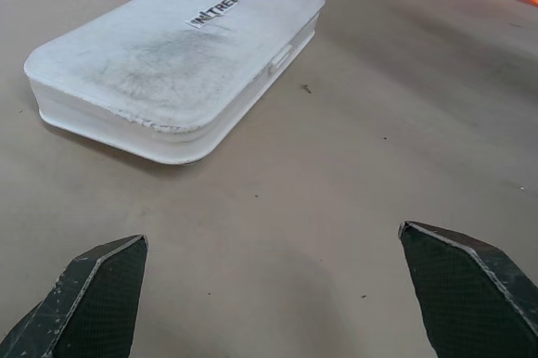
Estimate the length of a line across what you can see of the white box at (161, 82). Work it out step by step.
Physical size ≈ 11.7 cm
Edge pixels: (30, 82), (274, 82)
Apparent size = 274 − 30 = 244 px
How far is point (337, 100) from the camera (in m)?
0.212
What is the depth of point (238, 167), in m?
0.164
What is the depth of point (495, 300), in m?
0.064
